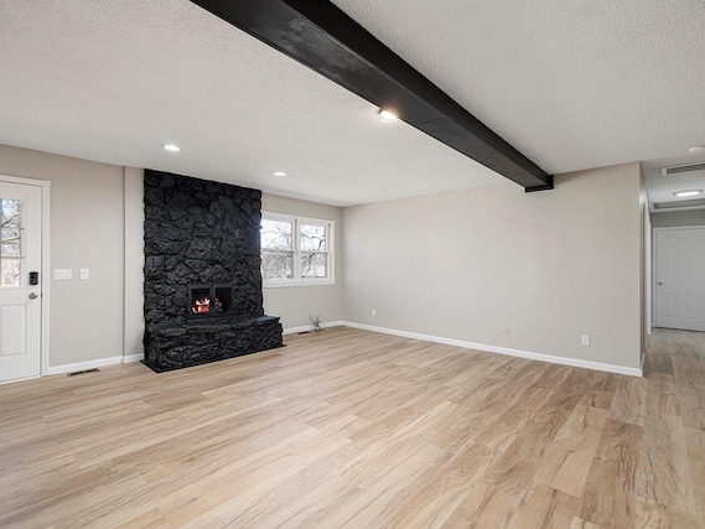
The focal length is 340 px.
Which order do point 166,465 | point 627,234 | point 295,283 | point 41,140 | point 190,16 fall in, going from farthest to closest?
point 295,283 > point 627,234 > point 41,140 > point 166,465 > point 190,16

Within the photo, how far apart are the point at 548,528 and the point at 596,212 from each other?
3794 millimetres

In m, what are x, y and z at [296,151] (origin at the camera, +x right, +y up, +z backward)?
(-0.61, 1.21, -3.58)

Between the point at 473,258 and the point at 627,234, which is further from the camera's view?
the point at 473,258

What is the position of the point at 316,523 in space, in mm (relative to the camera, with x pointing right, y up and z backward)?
(-179, -1252, -1625)

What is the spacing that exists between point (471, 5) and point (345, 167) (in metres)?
2.67

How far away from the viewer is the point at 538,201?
184 inches

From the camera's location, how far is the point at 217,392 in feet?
10.7

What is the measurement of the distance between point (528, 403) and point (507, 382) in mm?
559

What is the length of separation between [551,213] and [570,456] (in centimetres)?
321

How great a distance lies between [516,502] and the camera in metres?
1.83

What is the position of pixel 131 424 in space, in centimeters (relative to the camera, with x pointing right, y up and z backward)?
(-174, -126, -258)

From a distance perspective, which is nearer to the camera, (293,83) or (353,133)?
(293,83)

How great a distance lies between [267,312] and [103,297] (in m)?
2.39

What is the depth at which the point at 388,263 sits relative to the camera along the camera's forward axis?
6305 mm

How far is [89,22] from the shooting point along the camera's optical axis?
1647 millimetres

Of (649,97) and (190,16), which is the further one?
(649,97)

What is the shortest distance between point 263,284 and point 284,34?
15.1 ft

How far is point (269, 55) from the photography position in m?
1.92

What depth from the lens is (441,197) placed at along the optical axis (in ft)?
18.4

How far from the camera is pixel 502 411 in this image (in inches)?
116

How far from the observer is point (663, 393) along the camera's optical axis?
3.45 metres

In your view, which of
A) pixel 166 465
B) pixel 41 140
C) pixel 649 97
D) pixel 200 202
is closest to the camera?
pixel 166 465
